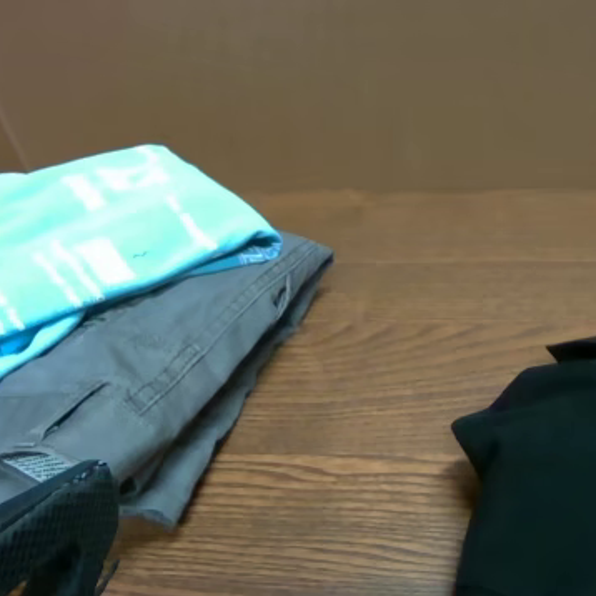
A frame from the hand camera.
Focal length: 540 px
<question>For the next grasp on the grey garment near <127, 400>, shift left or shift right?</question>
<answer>Left!</answer>
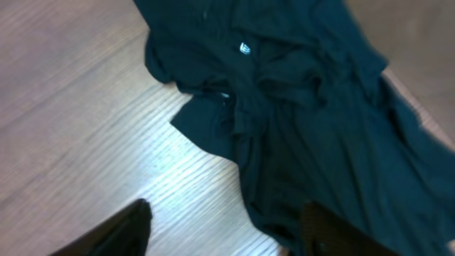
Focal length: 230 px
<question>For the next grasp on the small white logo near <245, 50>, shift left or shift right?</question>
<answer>Right!</answer>
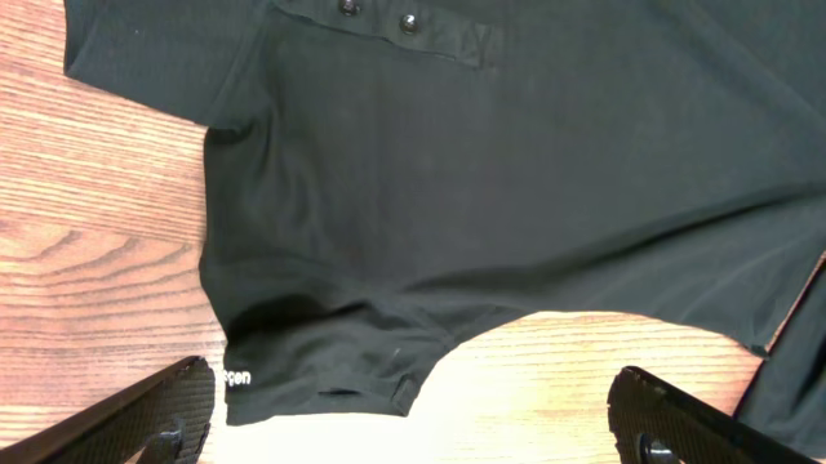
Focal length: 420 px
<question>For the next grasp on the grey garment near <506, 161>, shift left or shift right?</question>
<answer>Right!</answer>
